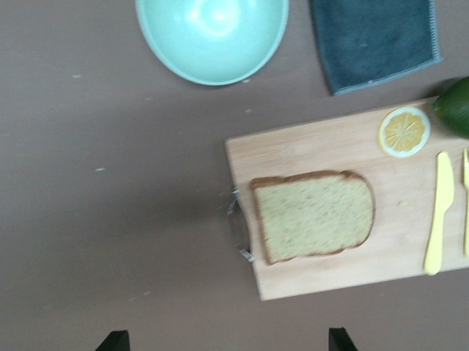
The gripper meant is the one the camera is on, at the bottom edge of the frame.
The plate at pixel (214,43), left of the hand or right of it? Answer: Left, judging by the image.
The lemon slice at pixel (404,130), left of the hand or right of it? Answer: Right, judging by the image.
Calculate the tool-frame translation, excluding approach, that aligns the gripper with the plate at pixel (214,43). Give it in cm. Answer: Aligning the claw with the plate at pixel (214,43) in the tool frame takes 2.6 centimeters left and 21.0 centimeters up.
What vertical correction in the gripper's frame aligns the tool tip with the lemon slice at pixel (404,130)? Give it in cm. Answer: The TCP, moving up or down in the tool frame to center on the lemon slice at pixel (404,130), needs to go 12.5 centimeters up.
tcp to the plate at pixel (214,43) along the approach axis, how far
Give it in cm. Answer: Roughly 20.8 centimeters ahead of the tips.
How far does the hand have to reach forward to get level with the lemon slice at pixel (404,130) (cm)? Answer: The lemon slice at pixel (404,130) is 23.8 centimeters ahead.
